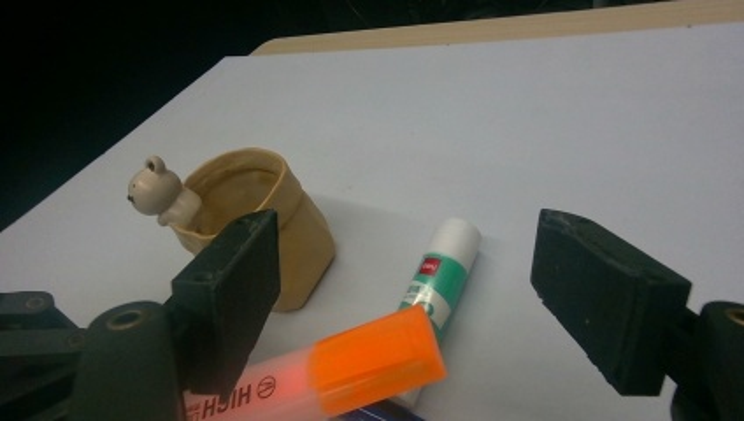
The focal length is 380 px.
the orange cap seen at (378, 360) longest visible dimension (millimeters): 40
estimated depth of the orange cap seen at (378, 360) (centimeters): 12
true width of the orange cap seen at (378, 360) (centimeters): 2
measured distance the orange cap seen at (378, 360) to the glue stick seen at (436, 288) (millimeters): 75
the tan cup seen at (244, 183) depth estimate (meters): 0.24
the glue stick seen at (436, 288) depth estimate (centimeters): 18
